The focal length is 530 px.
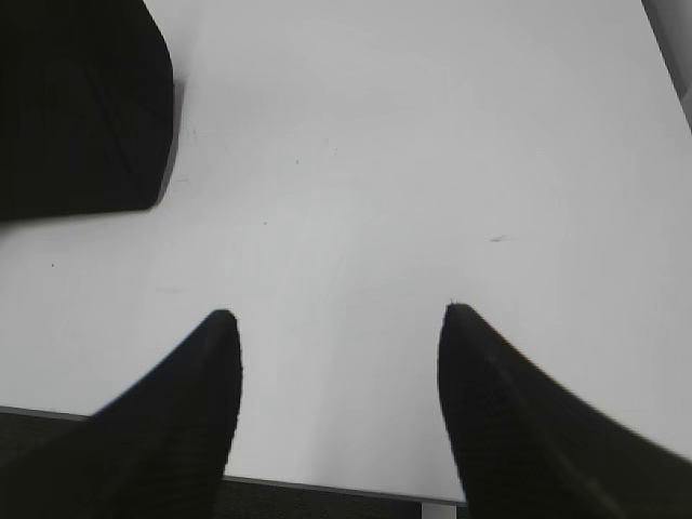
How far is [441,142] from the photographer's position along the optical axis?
0.46 metres

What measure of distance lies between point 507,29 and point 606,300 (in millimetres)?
302

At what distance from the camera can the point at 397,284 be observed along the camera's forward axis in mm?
384

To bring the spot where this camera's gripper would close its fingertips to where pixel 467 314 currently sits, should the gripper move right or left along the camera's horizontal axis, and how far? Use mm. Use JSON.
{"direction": "right", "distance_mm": 27}

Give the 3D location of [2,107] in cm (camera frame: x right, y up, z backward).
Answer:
(-21.0, 8.1, -32.5)

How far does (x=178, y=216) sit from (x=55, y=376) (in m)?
0.14

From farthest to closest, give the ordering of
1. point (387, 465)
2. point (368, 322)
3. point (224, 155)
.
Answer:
1. point (224, 155)
2. point (368, 322)
3. point (387, 465)

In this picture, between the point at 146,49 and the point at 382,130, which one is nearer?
the point at 146,49

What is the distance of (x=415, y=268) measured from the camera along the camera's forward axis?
39.1cm

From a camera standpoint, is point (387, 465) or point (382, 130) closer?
point (387, 465)

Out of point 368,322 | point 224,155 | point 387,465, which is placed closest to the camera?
point 387,465

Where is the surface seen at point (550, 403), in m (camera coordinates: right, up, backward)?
(0.030, -0.025, -0.080)

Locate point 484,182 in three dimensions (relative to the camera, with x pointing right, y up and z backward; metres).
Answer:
(0.112, 0.047, -0.435)

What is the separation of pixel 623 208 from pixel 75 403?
418 millimetres

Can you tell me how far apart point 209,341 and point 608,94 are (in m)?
0.49

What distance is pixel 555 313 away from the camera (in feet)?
1.22

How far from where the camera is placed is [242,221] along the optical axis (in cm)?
41.3

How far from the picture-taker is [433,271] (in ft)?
1.28

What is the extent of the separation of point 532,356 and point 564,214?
0.409 ft

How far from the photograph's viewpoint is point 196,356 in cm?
9.4

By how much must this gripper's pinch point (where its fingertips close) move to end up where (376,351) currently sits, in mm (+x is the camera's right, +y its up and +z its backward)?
(20, -50, -235)

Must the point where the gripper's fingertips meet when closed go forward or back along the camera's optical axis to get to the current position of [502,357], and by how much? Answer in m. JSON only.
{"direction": "back", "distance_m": 0.027}

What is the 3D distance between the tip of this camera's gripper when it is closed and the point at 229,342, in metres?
0.03

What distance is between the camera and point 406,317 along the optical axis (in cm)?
37.0

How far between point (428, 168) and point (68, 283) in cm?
28.9

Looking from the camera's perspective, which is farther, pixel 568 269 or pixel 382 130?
pixel 382 130

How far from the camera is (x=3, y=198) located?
37.8 cm
